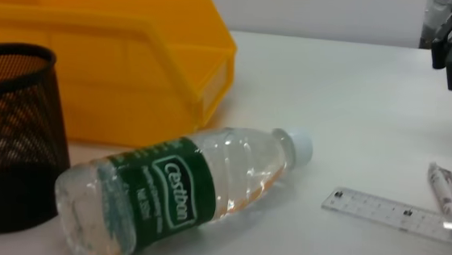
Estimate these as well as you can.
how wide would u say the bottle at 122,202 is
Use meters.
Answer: It measures about 0.054 meters.
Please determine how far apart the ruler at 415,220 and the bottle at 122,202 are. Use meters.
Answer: The distance is about 0.201 meters.
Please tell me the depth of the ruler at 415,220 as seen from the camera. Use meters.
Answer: Looks like 0.342 meters.
